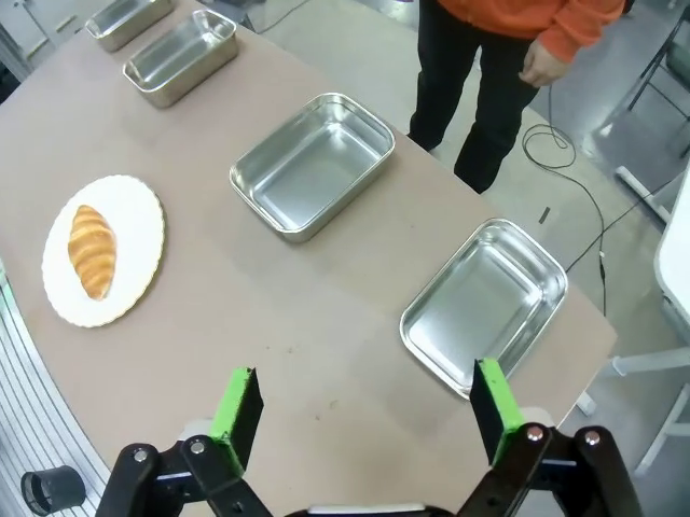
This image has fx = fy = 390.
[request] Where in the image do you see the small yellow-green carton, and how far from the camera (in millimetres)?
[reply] Not found
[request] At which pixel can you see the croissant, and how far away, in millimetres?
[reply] 92,250, 434 millimetres
